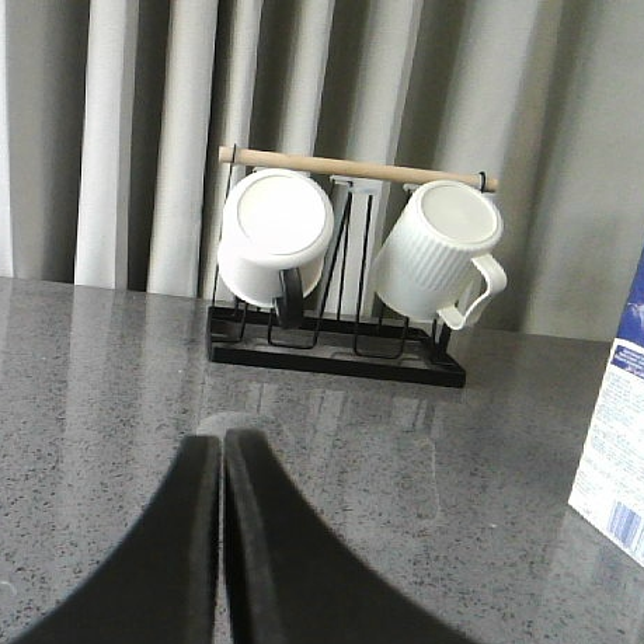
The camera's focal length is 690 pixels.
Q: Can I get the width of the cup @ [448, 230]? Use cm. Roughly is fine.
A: 10
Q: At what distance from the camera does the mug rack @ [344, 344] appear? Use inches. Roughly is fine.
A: 26
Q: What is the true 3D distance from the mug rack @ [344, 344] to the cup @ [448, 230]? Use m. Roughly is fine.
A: 0.17
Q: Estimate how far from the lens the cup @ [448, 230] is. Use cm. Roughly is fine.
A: 54
